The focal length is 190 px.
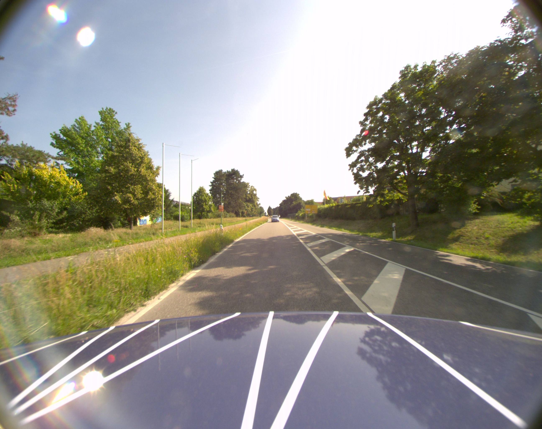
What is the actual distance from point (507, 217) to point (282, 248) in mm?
13532

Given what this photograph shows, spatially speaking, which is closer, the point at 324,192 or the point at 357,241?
the point at 357,241

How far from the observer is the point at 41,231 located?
11.1 metres

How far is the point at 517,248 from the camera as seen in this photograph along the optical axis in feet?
24.2

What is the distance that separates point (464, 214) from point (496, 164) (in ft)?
17.0

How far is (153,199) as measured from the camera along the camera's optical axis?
16087 mm

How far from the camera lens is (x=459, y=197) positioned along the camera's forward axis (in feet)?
36.9

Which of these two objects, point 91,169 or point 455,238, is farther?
point 91,169

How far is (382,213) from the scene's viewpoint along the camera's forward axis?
717 inches

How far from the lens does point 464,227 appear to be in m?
10.7

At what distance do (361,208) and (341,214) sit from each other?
520 centimetres

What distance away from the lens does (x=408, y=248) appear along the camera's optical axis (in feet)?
31.0

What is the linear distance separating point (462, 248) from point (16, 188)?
96.0 ft

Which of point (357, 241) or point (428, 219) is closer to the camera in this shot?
point (357, 241)

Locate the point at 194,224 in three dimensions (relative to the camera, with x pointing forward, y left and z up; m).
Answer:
(25.04, 10.21, -1.09)

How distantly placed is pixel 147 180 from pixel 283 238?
41.0ft

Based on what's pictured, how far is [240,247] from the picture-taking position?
10382 millimetres

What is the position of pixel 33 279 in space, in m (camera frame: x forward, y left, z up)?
(4.92, 6.16, -1.62)

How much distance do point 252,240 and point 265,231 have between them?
6.22 m

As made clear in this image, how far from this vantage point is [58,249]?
8134 mm

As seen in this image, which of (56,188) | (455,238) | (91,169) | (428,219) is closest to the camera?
(455,238)

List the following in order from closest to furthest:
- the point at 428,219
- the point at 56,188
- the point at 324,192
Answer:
1. the point at 428,219
2. the point at 56,188
3. the point at 324,192

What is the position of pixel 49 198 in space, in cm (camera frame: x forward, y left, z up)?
(1542, 1807, 148)
